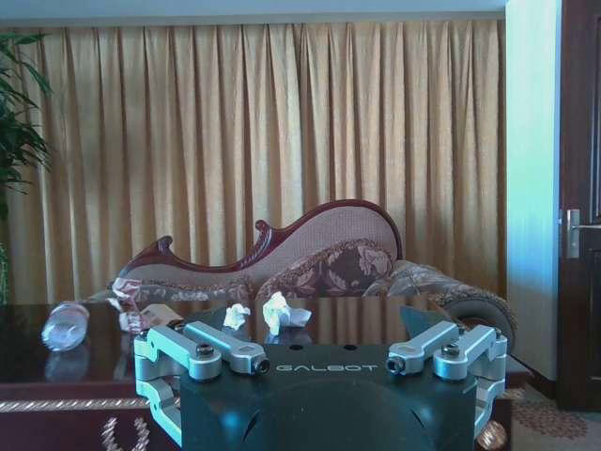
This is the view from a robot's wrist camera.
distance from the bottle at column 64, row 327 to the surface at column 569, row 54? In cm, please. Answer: The distance is about 226.2 cm.
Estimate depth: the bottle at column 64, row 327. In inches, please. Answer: Close to 25.1 in.
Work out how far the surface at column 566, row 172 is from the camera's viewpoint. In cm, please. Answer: It's roughly 176.9 cm from the lens.
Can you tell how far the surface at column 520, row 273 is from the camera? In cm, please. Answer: 216.1 cm from the camera.
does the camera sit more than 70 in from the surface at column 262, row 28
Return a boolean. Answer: true
